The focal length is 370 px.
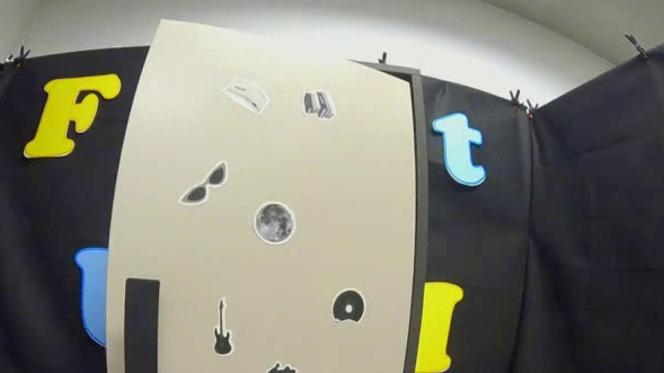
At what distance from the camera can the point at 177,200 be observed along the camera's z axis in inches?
14.21

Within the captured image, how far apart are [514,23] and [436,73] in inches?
42.89

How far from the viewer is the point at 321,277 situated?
0.420 meters

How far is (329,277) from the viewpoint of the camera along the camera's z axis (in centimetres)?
42.5

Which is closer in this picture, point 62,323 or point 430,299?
point 62,323

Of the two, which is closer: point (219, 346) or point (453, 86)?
point (219, 346)

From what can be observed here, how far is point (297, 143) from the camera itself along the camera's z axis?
447mm

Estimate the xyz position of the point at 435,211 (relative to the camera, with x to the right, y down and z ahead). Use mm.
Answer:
(343, 83, 1161)

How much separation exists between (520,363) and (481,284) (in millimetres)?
386

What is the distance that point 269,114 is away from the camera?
438mm

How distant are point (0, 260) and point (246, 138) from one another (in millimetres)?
896

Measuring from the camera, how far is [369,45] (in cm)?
144.5

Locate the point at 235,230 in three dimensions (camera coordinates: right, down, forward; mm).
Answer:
(-106, 53, 384)

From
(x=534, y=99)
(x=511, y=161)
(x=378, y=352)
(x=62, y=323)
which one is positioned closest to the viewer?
(x=378, y=352)

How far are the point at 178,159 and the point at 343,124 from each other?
223 millimetres

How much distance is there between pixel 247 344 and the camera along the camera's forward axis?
0.358 metres

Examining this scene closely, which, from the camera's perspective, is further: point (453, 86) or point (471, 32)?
point (471, 32)

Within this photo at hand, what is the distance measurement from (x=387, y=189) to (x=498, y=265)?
0.907 metres

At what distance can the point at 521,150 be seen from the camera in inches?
52.68

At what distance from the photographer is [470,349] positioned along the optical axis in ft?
3.503

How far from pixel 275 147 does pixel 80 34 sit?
3.742 feet

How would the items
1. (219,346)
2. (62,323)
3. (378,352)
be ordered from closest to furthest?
(219,346), (378,352), (62,323)

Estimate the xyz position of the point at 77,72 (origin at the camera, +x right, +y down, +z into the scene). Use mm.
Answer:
(-785, -471, 914)
